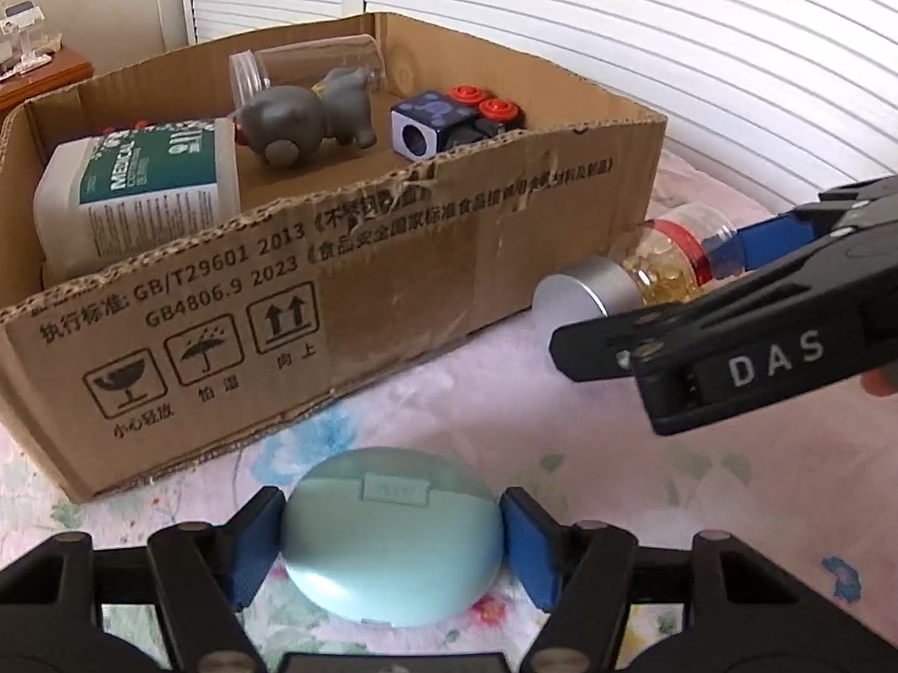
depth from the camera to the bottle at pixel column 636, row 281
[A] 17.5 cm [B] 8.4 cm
[A]
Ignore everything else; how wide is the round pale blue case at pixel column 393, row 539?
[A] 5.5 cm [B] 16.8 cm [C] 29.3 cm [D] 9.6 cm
[A]
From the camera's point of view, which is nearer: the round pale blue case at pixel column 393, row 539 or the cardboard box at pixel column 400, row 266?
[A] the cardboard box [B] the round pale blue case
[B]
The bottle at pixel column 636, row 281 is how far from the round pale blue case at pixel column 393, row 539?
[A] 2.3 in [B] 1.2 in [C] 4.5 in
[C]
